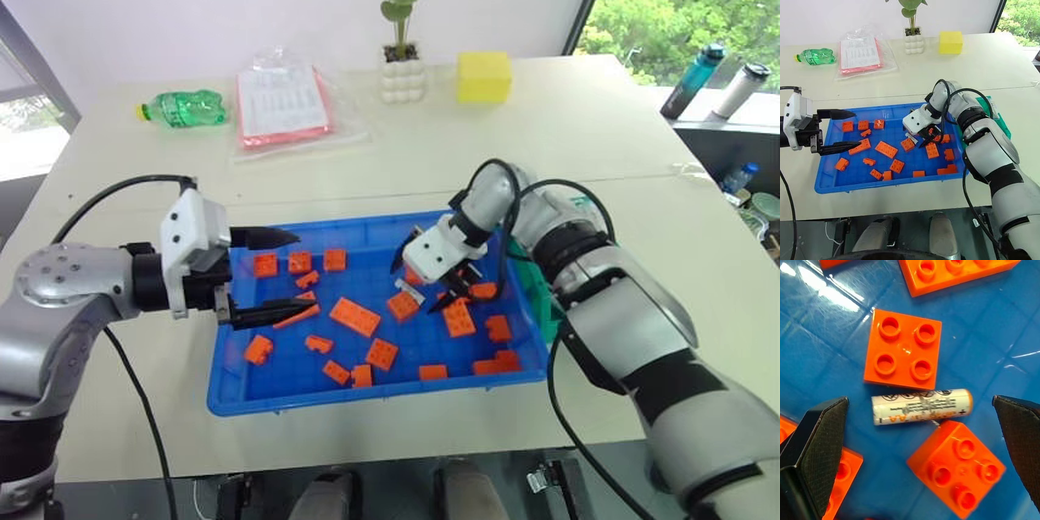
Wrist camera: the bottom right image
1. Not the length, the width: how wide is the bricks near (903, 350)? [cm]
Just about 3.3 centimeters.
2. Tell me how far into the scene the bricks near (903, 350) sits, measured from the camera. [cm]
Maybe 9.7 centimeters.
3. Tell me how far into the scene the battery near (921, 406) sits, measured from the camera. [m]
I'd say 0.102 meters.
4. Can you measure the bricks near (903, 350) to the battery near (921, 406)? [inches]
roughly 1.1 inches
